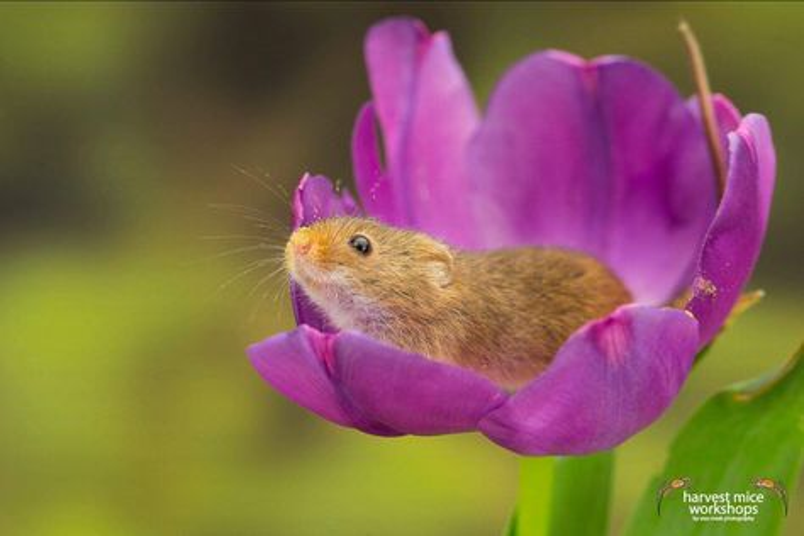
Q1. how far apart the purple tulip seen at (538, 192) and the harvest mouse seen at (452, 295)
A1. around 5.9 centimetres

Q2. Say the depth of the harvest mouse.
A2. around 30.4 centimetres

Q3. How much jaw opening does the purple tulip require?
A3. around 8.6 centimetres

